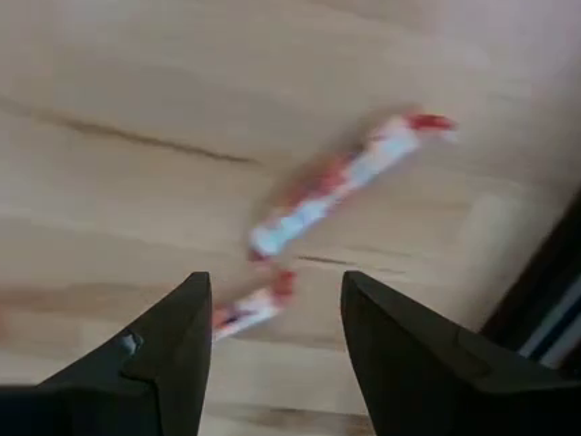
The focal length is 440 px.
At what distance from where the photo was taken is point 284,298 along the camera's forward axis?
0.577 feet

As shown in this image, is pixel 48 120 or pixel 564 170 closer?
pixel 48 120

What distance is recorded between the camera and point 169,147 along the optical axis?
13.9 centimetres

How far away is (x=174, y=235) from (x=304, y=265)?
51 millimetres

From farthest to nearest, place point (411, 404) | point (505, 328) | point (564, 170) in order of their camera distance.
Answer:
point (505, 328), point (564, 170), point (411, 404)

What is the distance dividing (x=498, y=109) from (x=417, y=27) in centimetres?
4.0

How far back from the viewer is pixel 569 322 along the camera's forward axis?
18.3 centimetres

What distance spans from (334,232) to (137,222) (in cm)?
7.1

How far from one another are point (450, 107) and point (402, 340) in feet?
0.300

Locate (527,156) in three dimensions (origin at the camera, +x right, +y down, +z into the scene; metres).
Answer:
(0.080, -0.021, 0.159)

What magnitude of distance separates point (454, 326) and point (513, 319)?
5.17 inches

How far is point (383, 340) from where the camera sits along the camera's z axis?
8.7 centimetres

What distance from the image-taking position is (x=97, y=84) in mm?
125

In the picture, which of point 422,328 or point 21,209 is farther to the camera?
point 21,209

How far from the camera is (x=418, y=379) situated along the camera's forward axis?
2.95 inches

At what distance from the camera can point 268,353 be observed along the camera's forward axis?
0.198 meters

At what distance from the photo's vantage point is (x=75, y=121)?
0.427 ft

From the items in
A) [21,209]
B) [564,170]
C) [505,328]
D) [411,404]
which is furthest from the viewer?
[505,328]

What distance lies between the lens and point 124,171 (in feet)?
0.464

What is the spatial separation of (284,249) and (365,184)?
38 millimetres

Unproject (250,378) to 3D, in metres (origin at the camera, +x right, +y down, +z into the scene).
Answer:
(-0.019, 0.075, 0.206)

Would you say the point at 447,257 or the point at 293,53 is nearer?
the point at 293,53

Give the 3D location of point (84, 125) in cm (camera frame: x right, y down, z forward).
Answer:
(-6.4, -2.9, 13.1)
